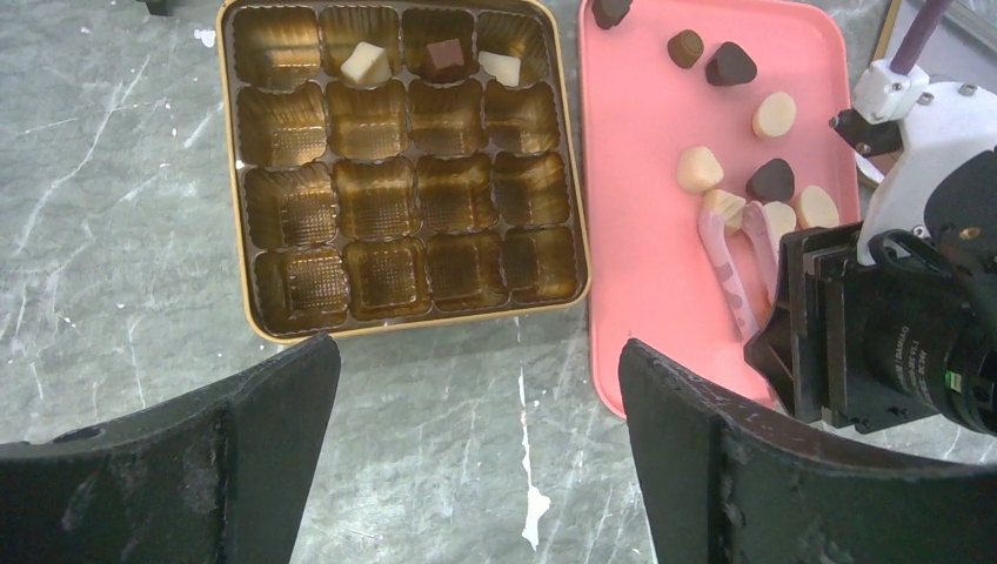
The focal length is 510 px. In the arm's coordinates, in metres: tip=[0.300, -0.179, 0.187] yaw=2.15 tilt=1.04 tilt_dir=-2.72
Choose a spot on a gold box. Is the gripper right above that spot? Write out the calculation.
Gold box: pixel (376, 200)
Going straight down, the gripper lands at: (413, 347)
Offset right in the picture ≈ -0.026 m
Offset up in the picture ≈ 0.088 m
Picture right, in the arm's axes = (cos(yaw), sin(yaw)) = (cos(2.15), sin(2.15)) = (-0.547, 0.837)
Picture up, in the arm's axes = (-sin(yaw), cos(yaw)) = (-0.837, -0.547)
Move = offset right × picture right + offset up × picture up = -0.026 × (-0.547, 0.837) + 0.088 × (-0.837, -0.547) = (-0.059, -0.070) m
Target = tip + move = (0.300, -0.179) + (-0.059, -0.070) = (0.241, -0.249) m
Length of the move = √((-0.059)² + (-0.070)²) = 0.092 m
Lined up (within 0.02 m)? 0.092 ≥ 0.02, so no
